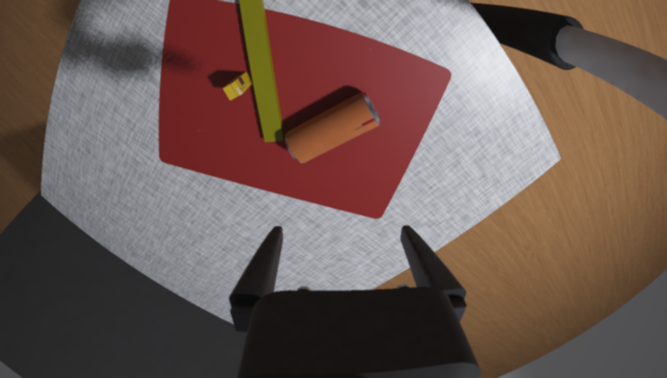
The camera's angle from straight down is 35°.
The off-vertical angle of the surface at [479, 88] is 90°.
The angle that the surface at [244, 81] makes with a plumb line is 0°.
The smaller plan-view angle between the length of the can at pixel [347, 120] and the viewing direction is 58°.
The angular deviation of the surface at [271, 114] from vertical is 90°.
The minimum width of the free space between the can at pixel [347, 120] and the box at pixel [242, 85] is 8.8 cm.
